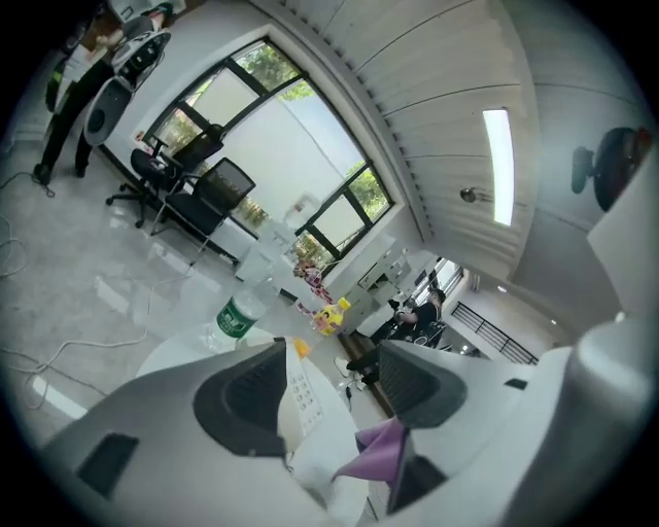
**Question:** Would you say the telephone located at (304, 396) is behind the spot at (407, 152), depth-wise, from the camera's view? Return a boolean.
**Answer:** false

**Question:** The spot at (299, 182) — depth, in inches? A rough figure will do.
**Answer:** 83 inches

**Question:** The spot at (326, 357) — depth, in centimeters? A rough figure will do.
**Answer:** 187 centimeters

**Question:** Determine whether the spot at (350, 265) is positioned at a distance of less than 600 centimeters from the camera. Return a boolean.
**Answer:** true

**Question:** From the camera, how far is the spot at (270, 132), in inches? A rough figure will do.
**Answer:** 65 inches

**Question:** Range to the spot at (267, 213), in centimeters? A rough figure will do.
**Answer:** 211 centimeters

